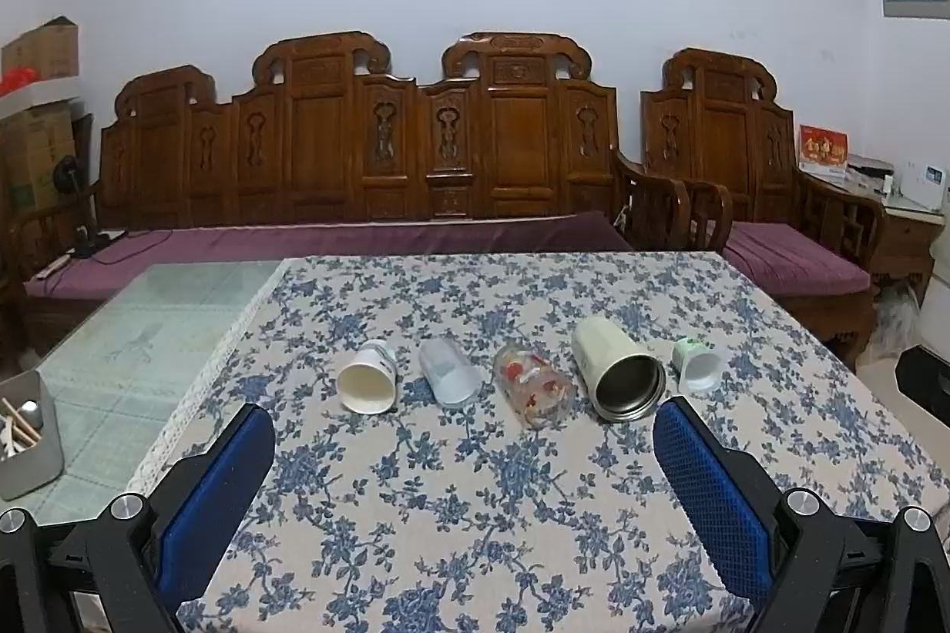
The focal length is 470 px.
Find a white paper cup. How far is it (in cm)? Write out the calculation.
Pixel: (370, 375)
Edge pixels: (367, 341), (367, 414)
Apparent size = 414 - 341 = 73 px
Physical size ≈ 9.0 cm
Depth = focal length · physical size / apparent size = 470 · 9.0 / 73 = 57.9 cm
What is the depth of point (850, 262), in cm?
116.2
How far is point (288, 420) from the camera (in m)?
0.52
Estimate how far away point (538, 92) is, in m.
1.56
